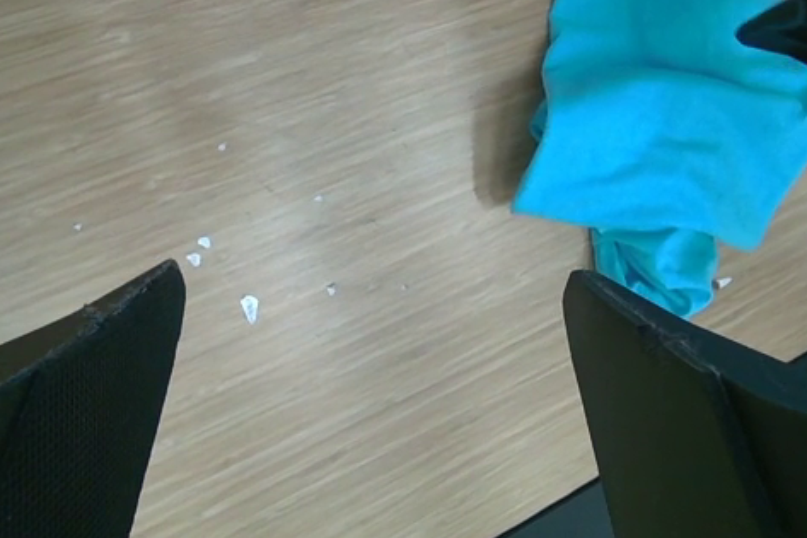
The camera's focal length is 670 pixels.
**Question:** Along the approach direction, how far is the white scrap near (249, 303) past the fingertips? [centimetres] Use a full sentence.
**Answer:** Looking down the gripper's axis, the fingertips are behind the white scrap near (249, 303) by 11.0 centimeters.

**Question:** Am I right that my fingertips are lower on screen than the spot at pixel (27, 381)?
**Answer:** No.

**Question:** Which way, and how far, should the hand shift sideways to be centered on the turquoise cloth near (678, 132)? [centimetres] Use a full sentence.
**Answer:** The lateral move that lines the hand up with the turquoise cloth near (678, 132) is 17.2 centimeters right.

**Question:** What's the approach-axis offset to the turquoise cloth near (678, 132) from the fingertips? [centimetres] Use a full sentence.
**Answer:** The forward distance from the fingertips along the tool axis to the turquoise cloth near (678, 132) is 19.6 centimeters.

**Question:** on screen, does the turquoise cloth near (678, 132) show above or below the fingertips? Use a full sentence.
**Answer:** The turquoise cloth near (678, 132) appears above the fingertips in the picture.

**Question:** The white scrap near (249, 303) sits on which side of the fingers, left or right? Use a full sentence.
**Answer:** Relative to the end effector, the white scrap near (249, 303) falls on the left.

